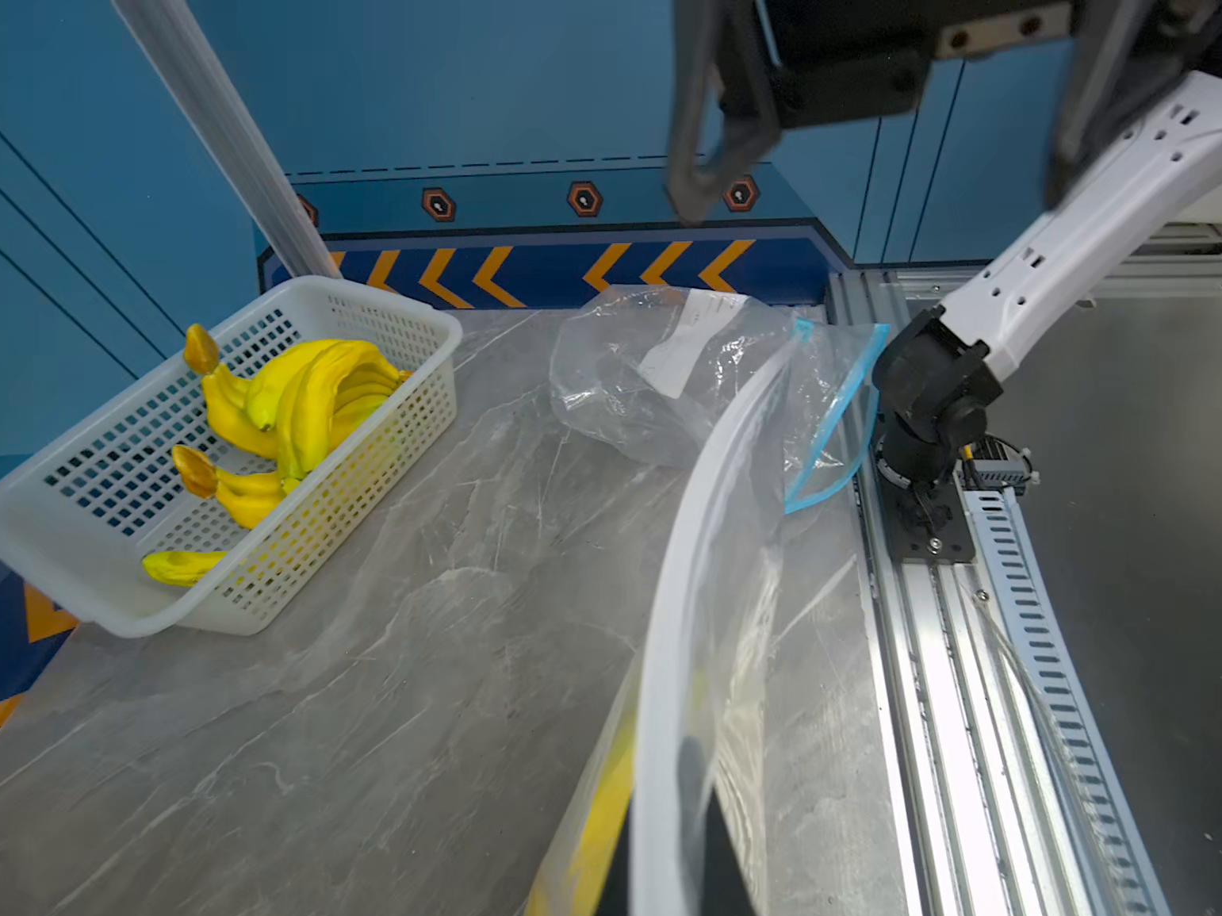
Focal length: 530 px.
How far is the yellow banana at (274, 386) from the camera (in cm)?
50.3
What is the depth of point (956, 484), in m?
0.502
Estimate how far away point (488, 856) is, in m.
0.358
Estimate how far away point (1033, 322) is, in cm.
38.4
